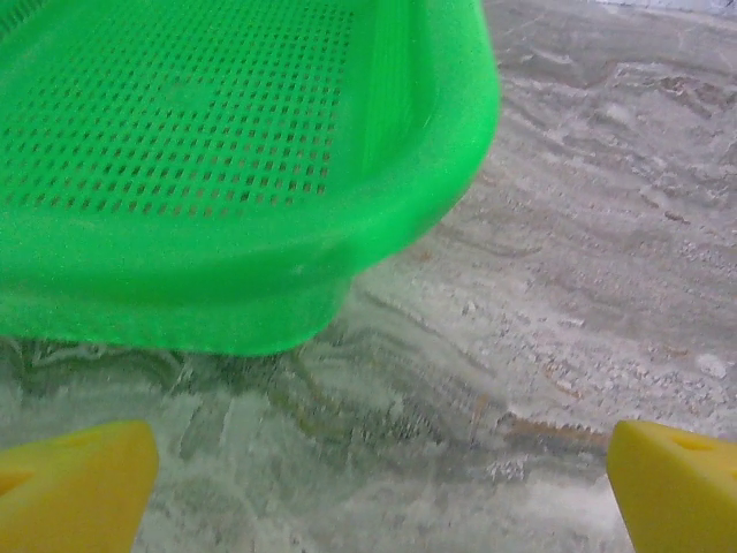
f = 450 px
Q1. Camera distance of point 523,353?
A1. About 0.171 m.

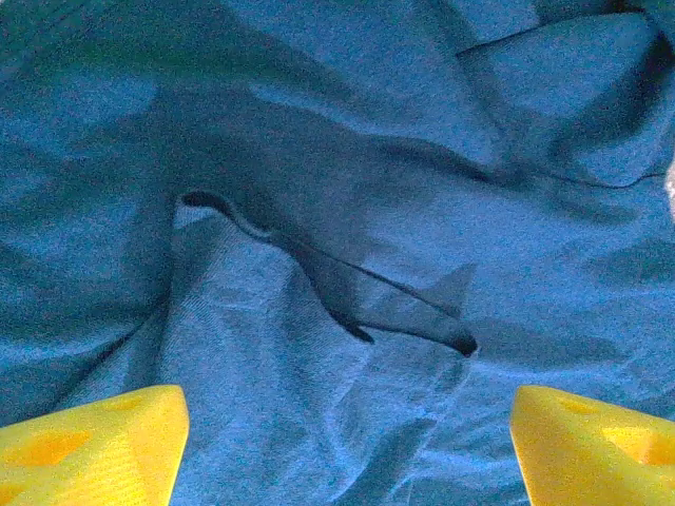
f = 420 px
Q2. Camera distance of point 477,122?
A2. About 0.150 m.

